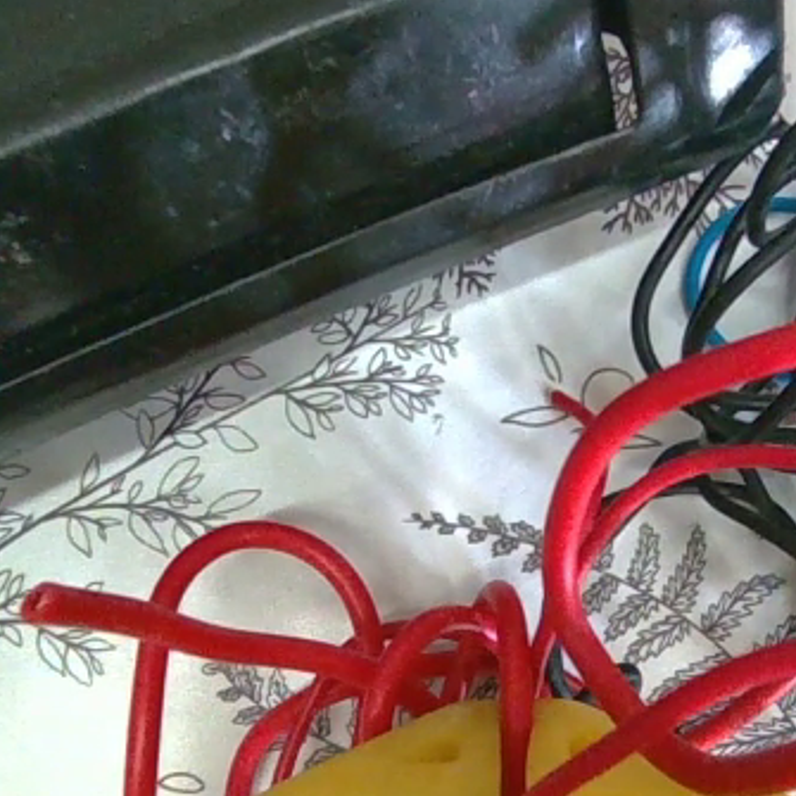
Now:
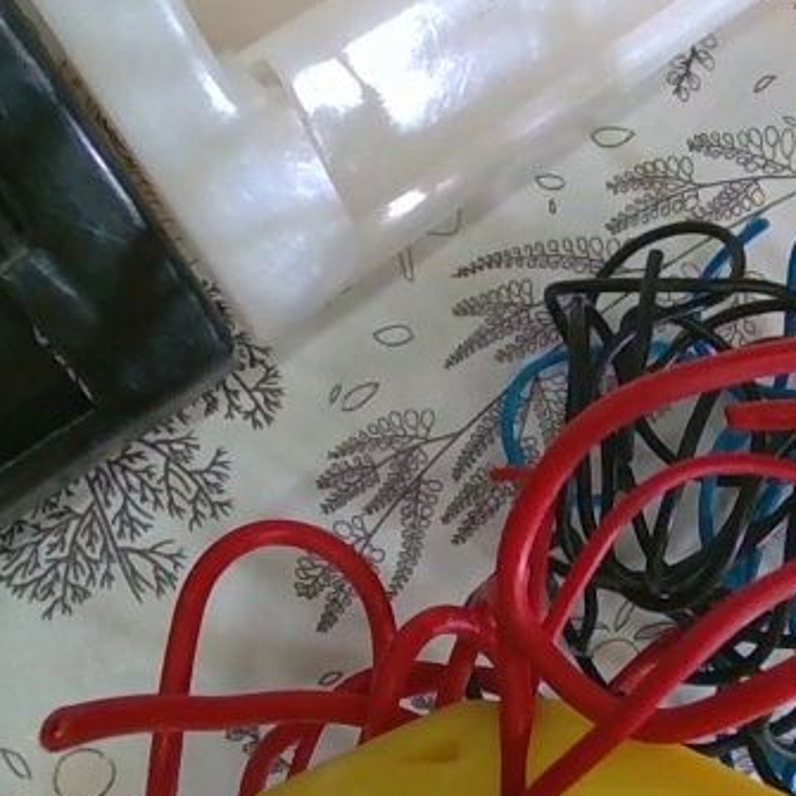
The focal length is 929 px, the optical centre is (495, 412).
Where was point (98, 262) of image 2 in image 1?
moved
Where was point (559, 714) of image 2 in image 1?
on the gripper
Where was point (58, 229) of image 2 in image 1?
moved
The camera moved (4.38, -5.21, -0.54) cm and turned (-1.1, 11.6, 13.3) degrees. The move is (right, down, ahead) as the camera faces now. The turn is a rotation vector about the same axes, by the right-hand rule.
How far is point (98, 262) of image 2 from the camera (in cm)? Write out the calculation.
In image 1: it moved, so can't triangulate
Estimated depth ≈ 8.5 cm
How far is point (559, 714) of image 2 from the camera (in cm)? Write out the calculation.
In image 1: it moves with the camera, so can't triangulate
Estimated depth ≈ 8.6 cm
